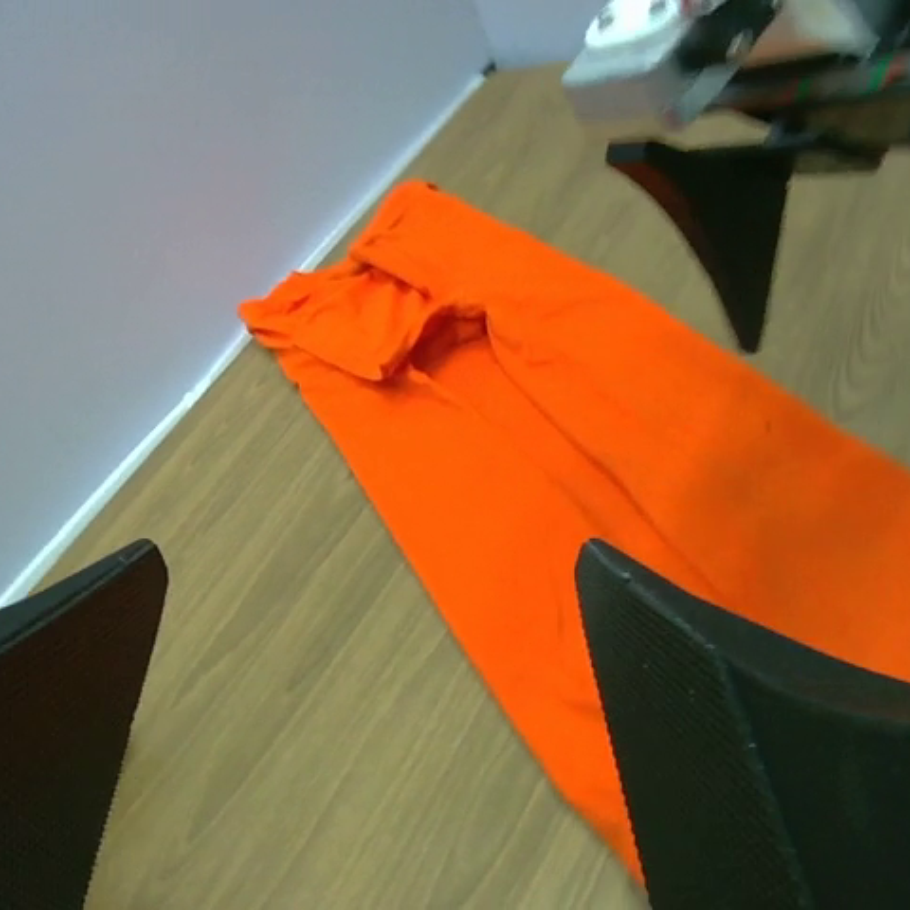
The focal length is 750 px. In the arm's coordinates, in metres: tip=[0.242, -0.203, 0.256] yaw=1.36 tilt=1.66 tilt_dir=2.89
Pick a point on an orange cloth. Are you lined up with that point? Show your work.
Orange cloth: at (520, 412)
Going straight down, the gripper lands at: (635, 885)
Error right in the image ≈ -0.009 m
Error up in the image ≈ 0.283 m
Image right, in the arm's axes = (cos(yaw), sin(yaw)) = (cos(1.36), sin(1.36)) = (0.209, 0.978)
Image up, in the arm's axes = (-sin(yaw), cos(yaw)) = (-0.978, 0.209)
Move = error right × image right + error up × image up = -0.009 × (0.209, 0.978) + 0.283 × (-0.978, 0.209) = (-0.279, 0.050) m
Goal = tip + move = (0.242, -0.203) + (-0.279, 0.050) = (-0.037, -0.153) m
Distance to move = √((-0.279)² + 0.050²) = 0.283 m
Lined up (within 0.02 m)? 0.283 ≥ 0.02, so no
